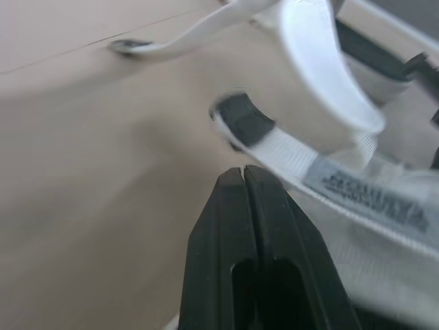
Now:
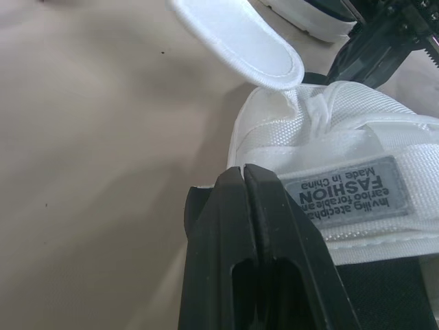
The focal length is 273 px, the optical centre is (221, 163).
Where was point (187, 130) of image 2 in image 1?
hidden
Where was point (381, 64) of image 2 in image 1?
out of view
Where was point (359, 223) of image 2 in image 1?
moved
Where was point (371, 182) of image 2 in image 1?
moved
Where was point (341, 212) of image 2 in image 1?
moved
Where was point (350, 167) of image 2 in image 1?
moved
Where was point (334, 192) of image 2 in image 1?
moved
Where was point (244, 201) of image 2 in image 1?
on the gripper
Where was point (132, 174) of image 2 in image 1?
hidden
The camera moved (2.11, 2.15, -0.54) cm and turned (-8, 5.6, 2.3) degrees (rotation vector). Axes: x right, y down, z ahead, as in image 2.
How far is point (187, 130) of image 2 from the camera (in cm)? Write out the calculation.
Match in image 1: hidden, so can't triangulate
Estimated depth ≈ 15.9 cm
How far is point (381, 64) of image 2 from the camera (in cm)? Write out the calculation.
Match in image 1: out of view, so can't triangulate
Estimated depth ≈ 17.3 cm
